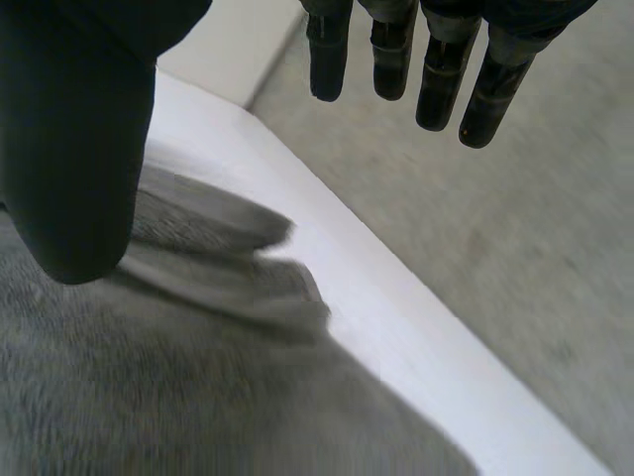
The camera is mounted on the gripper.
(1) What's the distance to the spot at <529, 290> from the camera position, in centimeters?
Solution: 55.9 cm
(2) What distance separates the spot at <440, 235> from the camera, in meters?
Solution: 0.640 m
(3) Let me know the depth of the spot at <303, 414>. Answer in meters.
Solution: 0.249 m
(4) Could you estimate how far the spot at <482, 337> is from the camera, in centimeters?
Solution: 58.9 cm
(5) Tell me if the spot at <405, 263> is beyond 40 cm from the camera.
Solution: Yes
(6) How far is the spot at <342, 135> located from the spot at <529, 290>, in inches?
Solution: 16.9 in
